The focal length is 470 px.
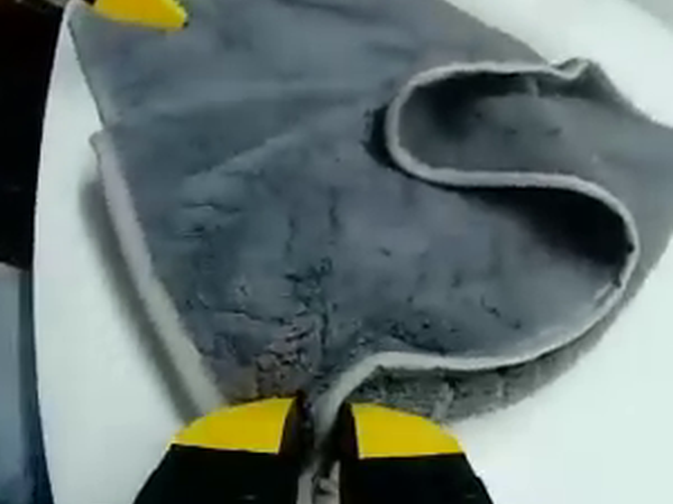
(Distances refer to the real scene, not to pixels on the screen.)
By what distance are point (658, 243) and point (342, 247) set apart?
0.615 feet

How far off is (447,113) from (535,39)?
27.2 cm

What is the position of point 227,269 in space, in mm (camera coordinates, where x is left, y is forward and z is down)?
(34, 147, 6)

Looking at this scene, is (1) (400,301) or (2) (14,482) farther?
(2) (14,482)

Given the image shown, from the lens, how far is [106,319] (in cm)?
14.3

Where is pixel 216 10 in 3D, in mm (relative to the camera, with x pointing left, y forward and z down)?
(87, 306, -175)

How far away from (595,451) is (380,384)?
91 mm

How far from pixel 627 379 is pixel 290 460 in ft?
0.492

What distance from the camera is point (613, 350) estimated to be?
17.5 centimetres

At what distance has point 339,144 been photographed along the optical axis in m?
0.212

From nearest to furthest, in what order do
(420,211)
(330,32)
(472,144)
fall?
(420,211)
(472,144)
(330,32)

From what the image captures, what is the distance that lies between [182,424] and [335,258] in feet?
0.242

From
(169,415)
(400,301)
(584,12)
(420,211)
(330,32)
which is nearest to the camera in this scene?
(169,415)

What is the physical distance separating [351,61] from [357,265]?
17.3 cm

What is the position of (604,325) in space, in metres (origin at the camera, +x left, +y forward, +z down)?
(-0.117, 0.183, 0.036)

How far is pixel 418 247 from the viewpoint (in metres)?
0.173

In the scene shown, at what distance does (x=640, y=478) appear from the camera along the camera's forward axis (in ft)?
0.445

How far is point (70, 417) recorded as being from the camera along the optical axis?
11.9 centimetres

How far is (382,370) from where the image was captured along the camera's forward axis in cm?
12.6

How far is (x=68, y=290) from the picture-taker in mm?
146

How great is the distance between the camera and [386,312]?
0.481 feet

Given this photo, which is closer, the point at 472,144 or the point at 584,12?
the point at 472,144

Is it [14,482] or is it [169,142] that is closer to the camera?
[169,142]
